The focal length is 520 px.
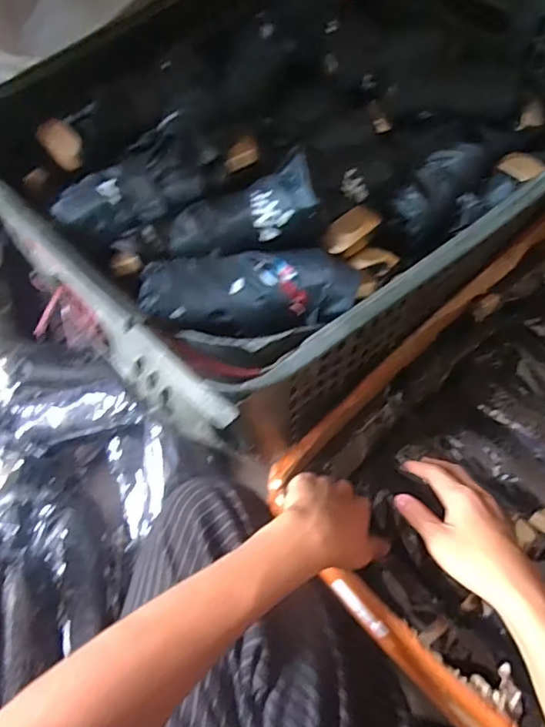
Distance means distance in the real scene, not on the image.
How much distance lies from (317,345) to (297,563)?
0.494ft

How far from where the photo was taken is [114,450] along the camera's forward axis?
2.032 ft

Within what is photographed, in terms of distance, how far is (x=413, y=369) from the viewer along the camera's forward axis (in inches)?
25.01

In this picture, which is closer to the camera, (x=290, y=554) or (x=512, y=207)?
(x=290, y=554)

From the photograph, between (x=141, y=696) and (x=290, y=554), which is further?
(x=290, y=554)

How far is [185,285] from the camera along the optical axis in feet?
1.216

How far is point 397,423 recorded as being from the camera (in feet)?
1.965

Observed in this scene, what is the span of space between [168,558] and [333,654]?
0.171 m

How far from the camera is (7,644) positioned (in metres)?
0.477

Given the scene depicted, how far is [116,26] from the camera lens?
54.4 centimetres

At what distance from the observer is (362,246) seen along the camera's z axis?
43.4cm

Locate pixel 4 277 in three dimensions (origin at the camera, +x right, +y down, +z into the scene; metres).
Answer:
(-0.332, -0.106, 0.645)

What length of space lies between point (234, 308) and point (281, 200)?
0.279ft

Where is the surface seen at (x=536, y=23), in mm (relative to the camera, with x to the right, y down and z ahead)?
(264, -340, 522)

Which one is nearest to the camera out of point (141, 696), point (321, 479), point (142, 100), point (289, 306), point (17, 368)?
point (141, 696)

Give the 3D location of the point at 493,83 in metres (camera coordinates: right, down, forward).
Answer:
(0.228, -0.289, 0.538)

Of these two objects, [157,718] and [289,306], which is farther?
[289,306]

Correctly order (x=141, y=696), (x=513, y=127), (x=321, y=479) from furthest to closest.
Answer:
(x=513, y=127), (x=321, y=479), (x=141, y=696)

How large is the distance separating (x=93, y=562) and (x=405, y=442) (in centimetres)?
36.0

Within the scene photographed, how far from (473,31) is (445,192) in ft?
0.777

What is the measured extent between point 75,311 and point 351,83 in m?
0.365

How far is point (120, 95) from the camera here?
0.489 metres

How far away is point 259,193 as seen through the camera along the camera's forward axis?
384 mm
